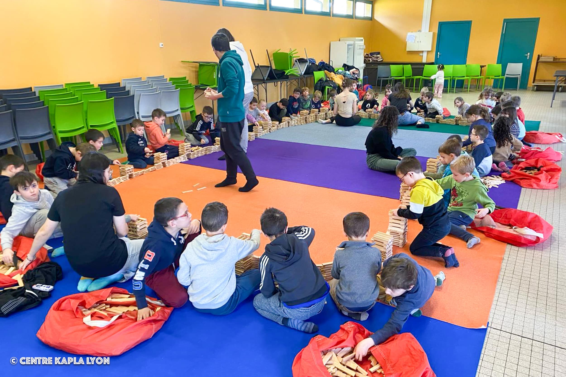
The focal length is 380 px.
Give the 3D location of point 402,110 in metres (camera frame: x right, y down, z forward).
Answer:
(2.56, -1.66, 8.22)

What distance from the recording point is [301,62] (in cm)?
1262

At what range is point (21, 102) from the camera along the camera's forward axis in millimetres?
6055

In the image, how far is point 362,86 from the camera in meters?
15.3

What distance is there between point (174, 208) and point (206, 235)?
0.94 ft

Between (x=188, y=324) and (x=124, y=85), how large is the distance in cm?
722

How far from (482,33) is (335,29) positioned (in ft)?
19.4

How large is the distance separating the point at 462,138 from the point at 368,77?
10102 millimetres

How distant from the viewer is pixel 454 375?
7.13ft

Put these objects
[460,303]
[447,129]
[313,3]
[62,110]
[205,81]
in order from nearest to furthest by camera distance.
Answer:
[460,303]
[62,110]
[447,129]
[205,81]
[313,3]

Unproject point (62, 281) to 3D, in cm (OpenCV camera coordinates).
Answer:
(-178, 75, 310)

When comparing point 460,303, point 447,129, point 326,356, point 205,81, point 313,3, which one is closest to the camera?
point 326,356

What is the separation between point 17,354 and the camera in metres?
2.37

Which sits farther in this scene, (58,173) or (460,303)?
(58,173)

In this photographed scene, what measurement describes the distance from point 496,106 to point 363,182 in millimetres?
3343

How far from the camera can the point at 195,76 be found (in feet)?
33.2

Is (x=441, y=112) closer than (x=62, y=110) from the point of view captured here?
No

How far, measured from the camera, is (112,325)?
96.5 inches

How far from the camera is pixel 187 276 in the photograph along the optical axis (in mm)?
2602

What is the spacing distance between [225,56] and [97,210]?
2465 mm

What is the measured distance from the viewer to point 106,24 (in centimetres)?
813

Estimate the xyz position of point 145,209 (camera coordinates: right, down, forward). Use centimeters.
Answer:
(-154, 24, 432)

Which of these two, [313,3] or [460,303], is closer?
[460,303]
